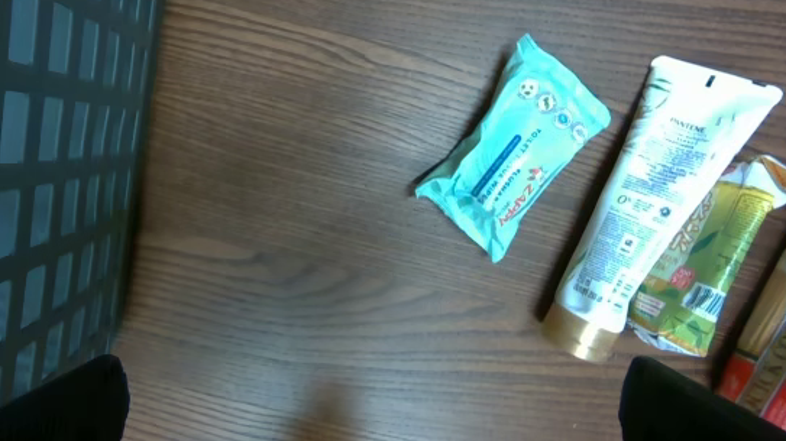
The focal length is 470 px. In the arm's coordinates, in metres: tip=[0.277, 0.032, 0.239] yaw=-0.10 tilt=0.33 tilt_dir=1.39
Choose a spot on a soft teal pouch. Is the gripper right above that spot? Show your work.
Soft teal pouch: at (546, 116)
Going straight down, the gripper lands at: (357, 219)
Error right in the picture ≈ 0.122 m
Error up in the picture ≈ 0.073 m
Picture right, in the arm's axes = (cos(yaw), sin(yaw)) = (cos(-0.10), sin(-0.10)) = (0.995, -0.100)
Picture up, in the arm's axes = (-sin(yaw), cos(yaw)) = (0.100, 0.995)
Move = error right × picture right + error up × picture up = 0.122 × (0.995, -0.100) + 0.073 × (0.100, 0.995) = (0.129, 0.060) m
Goal = tip + move = (0.277, 0.032) + (0.129, 0.060) = (0.406, 0.092) m
Distance to move = √(0.129² + 0.060²) = 0.142 m
Lined up (within 0.02 m)? 0.142 ≥ 0.02, so no
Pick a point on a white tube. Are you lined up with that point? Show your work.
White tube: at (704, 107)
Going straight down, the gripper lands at: (357, 219)
Error right in the picture ≈ 0.229 m
Error up in the picture ≈ 0.080 m
Picture right, in the arm's axes = (cos(yaw), sin(yaw)) = (cos(-0.10), sin(-0.10)) = (0.995, -0.100)
Picture up, in the arm's axes = (-sin(yaw), cos(yaw)) = (0.100, 0.995)
Move = error right × picture right + error up × picture up = 0.229 × (0.995, -0.100) + 0.080 × (0.100, 0.995) = (0.236, 0.057) m
Goal = tip + move = (0.277, 0.032) + (0.236, 0.057) = (0.513, 0.089) m
Distance to move = √(0.236² + 0.057²) = 0.243 m
Lined up (within 0.02 m)? 0.243 ≥ 0.02, so no
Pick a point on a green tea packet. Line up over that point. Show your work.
Green tea packet: at (675, 308)
Going straight down, the gripper lands at: (357, 219)
Error right in the picture ≈ 0.207 m
Error up in the picture ≈ -0.051 m
Picture right, in the arm's axes = (cos(yaw), sin(yaw)) = (cos(-0.10), sin(-0.10)) = (0.995, -0.100)
Picture up, in the arm's axes = (-sin(yaw), cos(yaw)) = (0.100, 0.995)
Move = error right × picture right + error up × picture up = 0.207 × (0.995, -0.100) + (-0.051) × (0.100, 0.995) = (0.201, -0.071) m
Goal = tip + move = (0.277, 0.032) + (0.201, -0.071) = (0.478, -0.039) m
Distance to move = √(0.201² + (-0.071)²) = 0.213 m
Lined up before the move (within 0.02 m)? 0.213 ≥ 0.02, so no
